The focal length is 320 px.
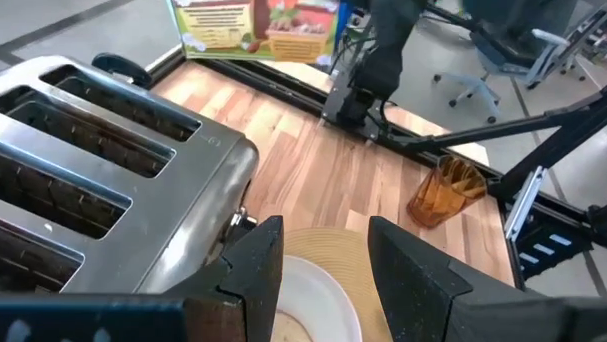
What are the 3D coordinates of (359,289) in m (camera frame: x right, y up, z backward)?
(0.078, -0.166, -0.451)

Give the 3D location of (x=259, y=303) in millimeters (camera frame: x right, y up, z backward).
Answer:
(-10, -29, -71)

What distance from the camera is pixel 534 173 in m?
0.63

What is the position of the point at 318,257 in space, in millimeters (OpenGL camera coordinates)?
(21, -124, -464)

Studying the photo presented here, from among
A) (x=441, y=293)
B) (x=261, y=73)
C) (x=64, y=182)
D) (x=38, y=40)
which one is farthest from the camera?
(x=38, y=40)

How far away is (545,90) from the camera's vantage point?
3695mm

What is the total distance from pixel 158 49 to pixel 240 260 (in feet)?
7.69

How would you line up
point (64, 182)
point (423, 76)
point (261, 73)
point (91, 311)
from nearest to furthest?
point (91, 311), point (64, 182), point (261, 73), point (423, 76)

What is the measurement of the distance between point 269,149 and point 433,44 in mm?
3584

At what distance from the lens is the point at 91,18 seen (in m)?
2.06

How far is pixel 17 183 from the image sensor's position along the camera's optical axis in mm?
246

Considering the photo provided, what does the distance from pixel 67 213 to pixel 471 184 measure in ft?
1.81

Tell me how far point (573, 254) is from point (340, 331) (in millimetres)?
655

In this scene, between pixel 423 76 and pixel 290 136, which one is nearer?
pixel 290 136

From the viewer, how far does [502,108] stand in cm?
299.2

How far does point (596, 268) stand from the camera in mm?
2049

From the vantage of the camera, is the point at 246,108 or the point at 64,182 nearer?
the point at 64,182

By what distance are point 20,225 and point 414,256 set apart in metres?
0.23

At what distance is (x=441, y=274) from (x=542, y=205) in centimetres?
81.9

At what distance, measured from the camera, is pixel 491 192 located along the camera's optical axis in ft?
2.31

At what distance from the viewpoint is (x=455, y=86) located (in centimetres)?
303.1

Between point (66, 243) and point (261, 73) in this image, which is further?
point (261, 73)

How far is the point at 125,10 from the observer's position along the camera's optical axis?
224.5 centimetres
